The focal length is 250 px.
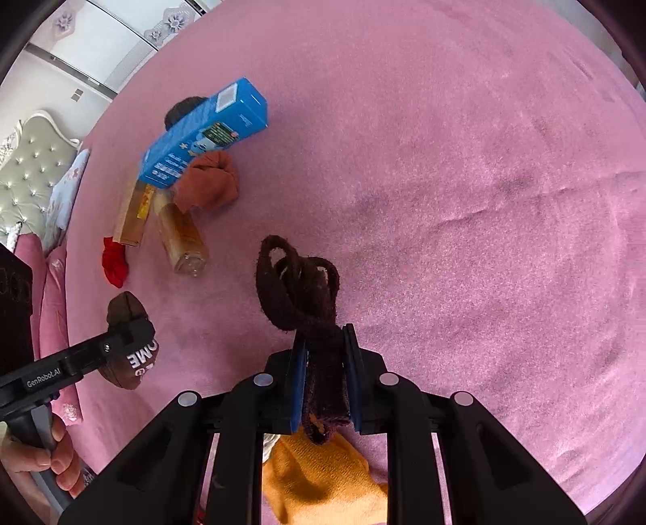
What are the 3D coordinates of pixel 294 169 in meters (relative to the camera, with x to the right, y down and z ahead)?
(-0.023, -0.083, 0.189)

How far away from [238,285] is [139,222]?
0.209 meters

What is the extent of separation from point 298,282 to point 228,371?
0.409 feet

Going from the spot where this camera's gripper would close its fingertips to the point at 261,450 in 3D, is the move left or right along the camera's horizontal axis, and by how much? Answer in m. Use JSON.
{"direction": "left", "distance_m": 0.018}

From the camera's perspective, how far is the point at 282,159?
0.195 metres

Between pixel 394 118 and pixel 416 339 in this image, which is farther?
pixel 394 118

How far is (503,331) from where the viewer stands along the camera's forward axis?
0.116 metres

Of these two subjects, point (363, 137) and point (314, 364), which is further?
point (363, 137)

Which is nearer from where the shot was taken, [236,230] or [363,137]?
[363,137]

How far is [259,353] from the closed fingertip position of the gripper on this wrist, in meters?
0.070

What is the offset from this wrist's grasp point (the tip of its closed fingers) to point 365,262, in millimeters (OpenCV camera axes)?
(26, -42, 27)

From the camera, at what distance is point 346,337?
10.7 centimetres

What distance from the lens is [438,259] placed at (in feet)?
0.456

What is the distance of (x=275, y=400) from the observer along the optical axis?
0.072 metres

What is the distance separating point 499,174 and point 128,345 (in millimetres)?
277

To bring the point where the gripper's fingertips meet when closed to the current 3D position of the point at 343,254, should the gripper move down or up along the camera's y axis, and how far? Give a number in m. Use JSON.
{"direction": "up", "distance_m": 0.048}

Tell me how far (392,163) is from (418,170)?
0.019m

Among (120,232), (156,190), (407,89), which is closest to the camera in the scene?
(407,89)

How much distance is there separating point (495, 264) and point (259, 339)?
16.9 cm

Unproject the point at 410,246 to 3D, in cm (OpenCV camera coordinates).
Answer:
(5.5, -1.6, 14.7)

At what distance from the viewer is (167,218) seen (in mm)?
209

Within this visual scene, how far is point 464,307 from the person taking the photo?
0.129 metres

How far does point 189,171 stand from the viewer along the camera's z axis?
0.180m

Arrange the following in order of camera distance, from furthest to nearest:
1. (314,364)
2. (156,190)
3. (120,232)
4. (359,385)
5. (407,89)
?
(156,190) > (120,232) > (407,89) > (314,364) > (359,385)

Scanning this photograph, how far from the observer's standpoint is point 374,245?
0.155 m

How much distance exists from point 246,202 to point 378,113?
13.5 centimetres

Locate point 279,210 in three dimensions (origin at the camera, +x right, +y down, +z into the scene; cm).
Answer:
(-3.3, -4.7, 18.7)
